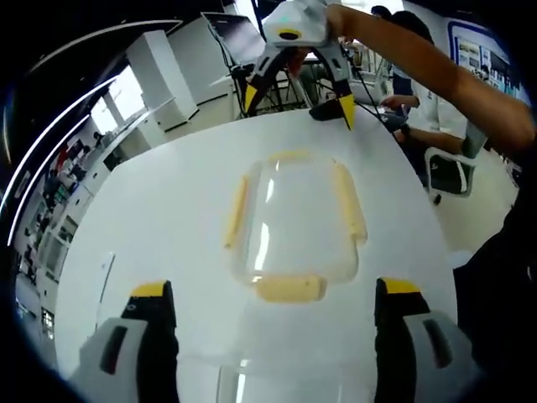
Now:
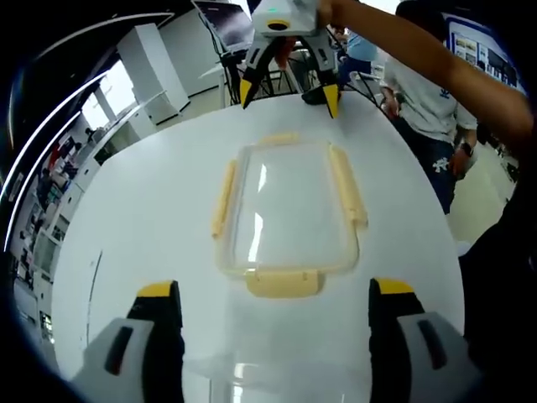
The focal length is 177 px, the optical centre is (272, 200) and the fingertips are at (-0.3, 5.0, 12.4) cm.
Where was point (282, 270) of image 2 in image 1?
[288, 277]
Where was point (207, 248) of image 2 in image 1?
[219, 257]
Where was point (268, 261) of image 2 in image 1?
[277, 269]
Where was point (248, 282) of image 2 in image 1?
[258, 288]
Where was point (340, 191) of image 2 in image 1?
[342, 206]
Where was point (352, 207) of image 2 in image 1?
[353, 222]
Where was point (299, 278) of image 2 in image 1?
[302, 285]
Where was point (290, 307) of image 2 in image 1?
[295, 311]
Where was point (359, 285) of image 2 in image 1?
[358, 292]
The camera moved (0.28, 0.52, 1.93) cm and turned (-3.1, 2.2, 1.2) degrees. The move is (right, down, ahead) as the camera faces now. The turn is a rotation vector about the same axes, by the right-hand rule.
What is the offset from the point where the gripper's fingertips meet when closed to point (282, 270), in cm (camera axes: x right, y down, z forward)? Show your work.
In image 1: (288, 277)
Lens distortion: small
Without the rotation = (288, 277) rotated by (3.1, -2.2, -1.2) degrees = (282, 265)
Parallax in y = 265 - 270 = -5 px, too small to triangulate
Estimated depth ≈ 15.0 cm
Right of the camera ≈ 0.9 cm
Down from the camera ≈ 6.2 cm
From the fingertips = (right, down, depth) - fingertips = (0.9, 6.2, 15.0) - (-0.3, 5.0, 12.4) = (1.2, 1.2, 2.6) cm
Would the fingertips close on that exact spot? no
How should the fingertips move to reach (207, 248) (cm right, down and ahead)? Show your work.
In image 1: (219, 257)
Lens distortion: small
Without the rotation = (219, 257) rotated by (3.1, -2.2, -1.2) degrees = (214, 248)
Parallax in x = 214 - 207 = 7 px, too small to triangulate
Estimated depth ≈ 18.6 cm
Right of the camera ≈ -7.4 cm
Down from the camera ≈ 5.4 cm
From the fingertips = (right, down, depth) - fingertips = (-7.4, 5.4, 18.6) - (-0.3, 5.0, 12.4) = (-7.1, 0.4, 6.2) cm
Would the fingertips close on that exact spot? no
